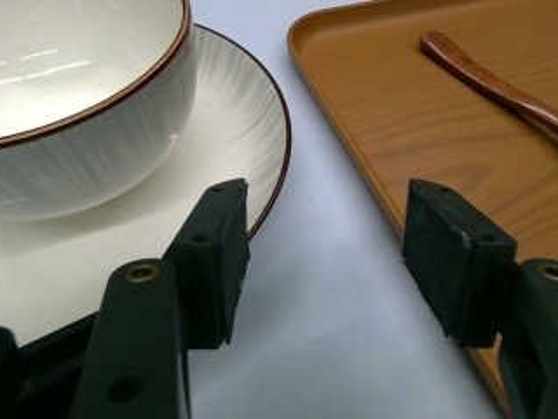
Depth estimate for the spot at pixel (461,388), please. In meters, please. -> 0.126 m
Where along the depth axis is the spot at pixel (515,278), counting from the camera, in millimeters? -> 75 mm
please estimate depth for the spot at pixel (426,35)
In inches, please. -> 9.0 in
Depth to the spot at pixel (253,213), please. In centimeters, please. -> 14.5 cm
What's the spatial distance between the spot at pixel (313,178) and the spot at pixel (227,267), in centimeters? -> 10.2 cm
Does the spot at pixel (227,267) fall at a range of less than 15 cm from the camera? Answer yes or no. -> yes
